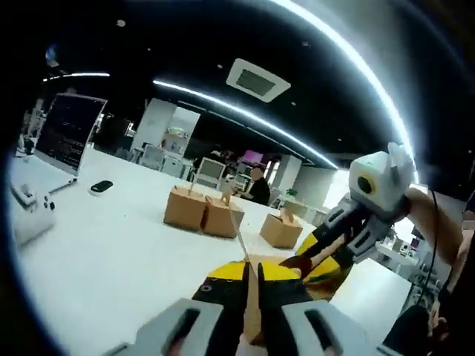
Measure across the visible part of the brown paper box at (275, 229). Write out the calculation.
Real span ≈ 12.9 cm
Edge pixels: (263, 224), (297, 239)
Apparent span = √((297 − 263)² + (239 − 224)²) = 37 px
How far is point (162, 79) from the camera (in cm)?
262.5
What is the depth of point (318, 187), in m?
5.566
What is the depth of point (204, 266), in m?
0.257
